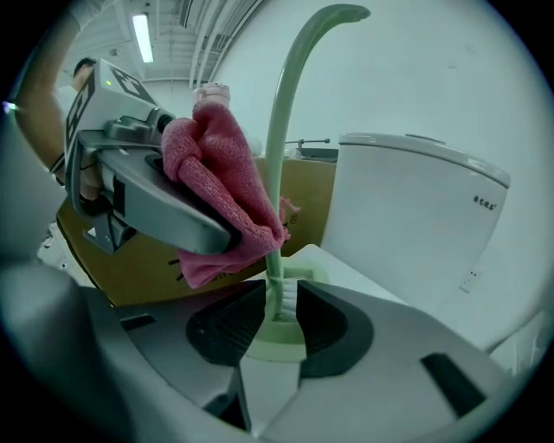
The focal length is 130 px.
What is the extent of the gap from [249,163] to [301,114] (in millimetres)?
697

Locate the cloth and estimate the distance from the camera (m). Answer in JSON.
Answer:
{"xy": [226, 200], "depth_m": 0.081}

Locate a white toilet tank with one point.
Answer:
[415,217]

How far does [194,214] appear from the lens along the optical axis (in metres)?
0.07

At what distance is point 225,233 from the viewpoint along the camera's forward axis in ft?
0.28

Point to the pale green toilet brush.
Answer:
(274, 157)

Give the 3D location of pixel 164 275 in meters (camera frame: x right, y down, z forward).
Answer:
(-0.317, 0.159, 0.272)

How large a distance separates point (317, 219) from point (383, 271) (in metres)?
0.32

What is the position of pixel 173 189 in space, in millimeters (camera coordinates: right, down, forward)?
(-71, -20, 73)

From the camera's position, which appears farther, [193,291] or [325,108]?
[325,108]

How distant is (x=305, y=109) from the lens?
539 millimetres

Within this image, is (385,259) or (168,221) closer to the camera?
(168,221)

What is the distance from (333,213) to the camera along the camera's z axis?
334 millimetres

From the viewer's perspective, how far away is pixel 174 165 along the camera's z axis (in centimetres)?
7.0

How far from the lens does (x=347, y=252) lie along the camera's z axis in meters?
0.31

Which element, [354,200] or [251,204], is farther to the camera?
[354,200]

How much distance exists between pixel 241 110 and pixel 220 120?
136.0 cm

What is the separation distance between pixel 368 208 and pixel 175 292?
57.3 cm

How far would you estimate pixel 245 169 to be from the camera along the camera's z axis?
8.9 cm

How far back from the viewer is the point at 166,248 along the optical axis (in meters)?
0.26
